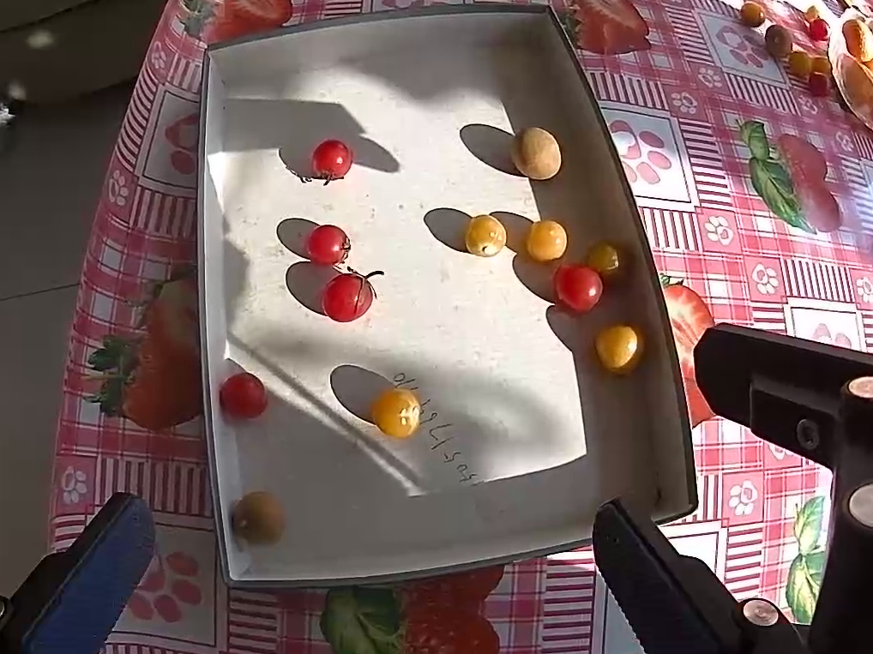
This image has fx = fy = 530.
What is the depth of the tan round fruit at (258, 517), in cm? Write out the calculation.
Physical size ≈ 2.4 cm
Edge pixels: (231, 517), (285, 517)
Size in pixels = 285 - 231 = 54 px
Distance from the camera = focal length × physical size / size in pixels = 530 × 2.4 / 54 = 23.6 cm
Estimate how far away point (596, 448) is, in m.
0.237
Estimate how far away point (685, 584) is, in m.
0.071
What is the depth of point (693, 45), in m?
0.291
